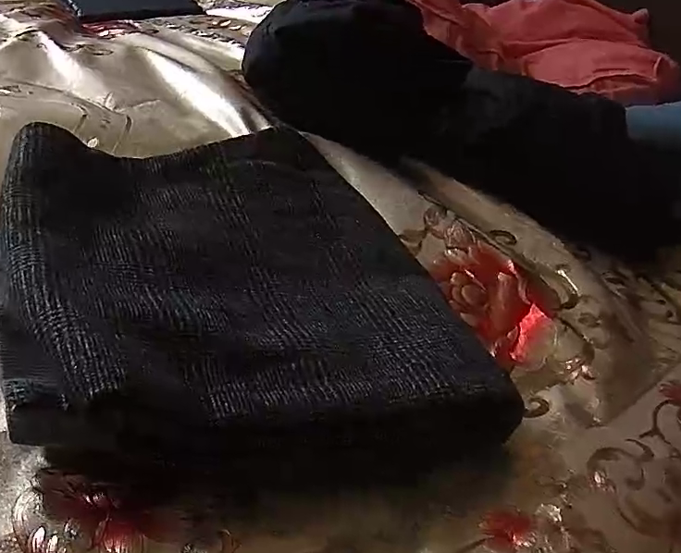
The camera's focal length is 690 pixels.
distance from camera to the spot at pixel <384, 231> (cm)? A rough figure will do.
about 39cm
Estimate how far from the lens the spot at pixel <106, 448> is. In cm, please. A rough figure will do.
about 22cm
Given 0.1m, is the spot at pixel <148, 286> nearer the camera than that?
no
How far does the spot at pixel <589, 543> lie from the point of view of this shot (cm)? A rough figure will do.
about 27cm
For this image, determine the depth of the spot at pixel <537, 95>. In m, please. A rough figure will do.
about 0.51m
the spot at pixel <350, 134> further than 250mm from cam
yes
